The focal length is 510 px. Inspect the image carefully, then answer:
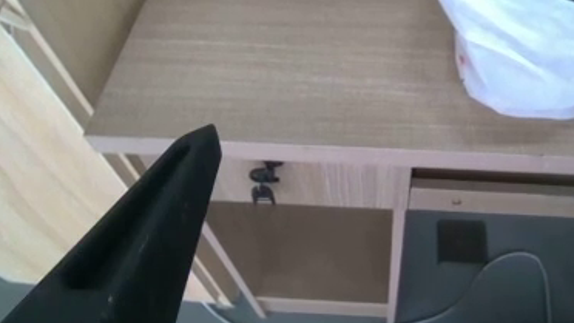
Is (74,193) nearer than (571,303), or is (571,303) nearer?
(74,193)

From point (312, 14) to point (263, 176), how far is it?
0.197 metres

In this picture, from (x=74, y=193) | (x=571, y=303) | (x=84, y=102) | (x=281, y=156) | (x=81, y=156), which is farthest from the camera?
(x=571, y=303)

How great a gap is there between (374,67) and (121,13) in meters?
0.299

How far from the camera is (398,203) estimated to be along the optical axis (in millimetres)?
592

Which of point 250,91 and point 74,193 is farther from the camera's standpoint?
point 74,193

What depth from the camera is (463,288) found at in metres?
1.096

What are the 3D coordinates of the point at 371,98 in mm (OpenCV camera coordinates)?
(84, -62, 511)

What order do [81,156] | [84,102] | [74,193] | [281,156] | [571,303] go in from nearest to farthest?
[281,156] < [84,102] < [81,156] < [74,193] < [571,303]

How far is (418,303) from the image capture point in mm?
1094

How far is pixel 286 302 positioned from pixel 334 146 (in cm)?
63.1

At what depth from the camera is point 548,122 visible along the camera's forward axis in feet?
1.541

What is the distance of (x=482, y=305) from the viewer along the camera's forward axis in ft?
3.508

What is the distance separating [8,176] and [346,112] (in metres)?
0.485

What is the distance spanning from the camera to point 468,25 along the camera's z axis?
0.436 meters

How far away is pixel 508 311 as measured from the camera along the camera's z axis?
105.1cm

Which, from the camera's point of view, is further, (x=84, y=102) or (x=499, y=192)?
(x=84, y=102)

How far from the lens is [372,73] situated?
0.530 m

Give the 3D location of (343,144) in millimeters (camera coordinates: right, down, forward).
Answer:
(53, -15, 483)

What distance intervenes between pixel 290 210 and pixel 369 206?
55.0 centimetres

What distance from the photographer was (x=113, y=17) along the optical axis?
609mm

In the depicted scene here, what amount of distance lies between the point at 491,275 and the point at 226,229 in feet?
2.066

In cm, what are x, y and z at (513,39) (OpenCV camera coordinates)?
(19.4, -10.5, 42.2)
